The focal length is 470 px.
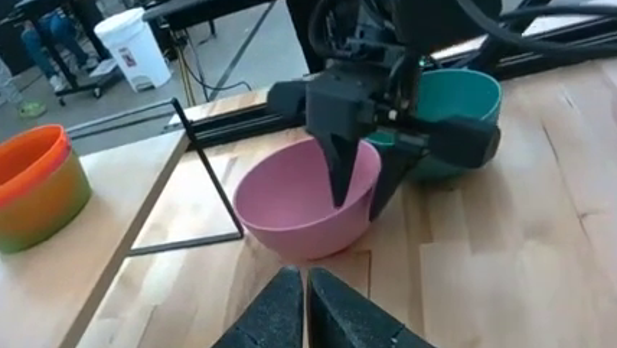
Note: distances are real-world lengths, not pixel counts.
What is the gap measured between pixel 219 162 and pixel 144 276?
0.750 ft

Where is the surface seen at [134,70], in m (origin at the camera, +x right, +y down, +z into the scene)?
(-1.473, -0.878, 3.877)

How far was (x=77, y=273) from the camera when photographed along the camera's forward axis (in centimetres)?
31.3

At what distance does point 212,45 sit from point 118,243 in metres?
4.018

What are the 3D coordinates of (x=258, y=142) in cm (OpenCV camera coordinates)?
(-7.8, -4.8, 71.8)

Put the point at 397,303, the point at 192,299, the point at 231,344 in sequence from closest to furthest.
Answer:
the point at 231,344
the point at 397,303
the point at 192,299

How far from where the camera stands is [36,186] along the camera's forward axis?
1.130 feet

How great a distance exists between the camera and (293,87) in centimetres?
41.1

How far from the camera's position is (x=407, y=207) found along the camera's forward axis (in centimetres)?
49.5

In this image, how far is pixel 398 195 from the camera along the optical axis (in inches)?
20.15

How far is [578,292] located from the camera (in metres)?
0.359

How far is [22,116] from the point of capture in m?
4.522

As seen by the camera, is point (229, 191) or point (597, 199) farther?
point (229, 191)

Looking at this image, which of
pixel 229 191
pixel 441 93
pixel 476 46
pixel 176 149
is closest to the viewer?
pixel 176 149

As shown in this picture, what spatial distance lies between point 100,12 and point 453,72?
4.827 meters

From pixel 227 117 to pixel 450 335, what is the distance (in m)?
0.542

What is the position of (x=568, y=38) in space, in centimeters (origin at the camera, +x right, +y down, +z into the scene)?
(33.5, -17.5, 65.3)

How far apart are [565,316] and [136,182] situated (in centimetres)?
35.3

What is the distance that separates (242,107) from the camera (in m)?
0.833

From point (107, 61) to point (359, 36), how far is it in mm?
4741

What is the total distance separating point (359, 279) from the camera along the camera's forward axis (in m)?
0.433

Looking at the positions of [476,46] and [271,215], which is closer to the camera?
[271,215]

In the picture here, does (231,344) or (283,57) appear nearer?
(231,344)
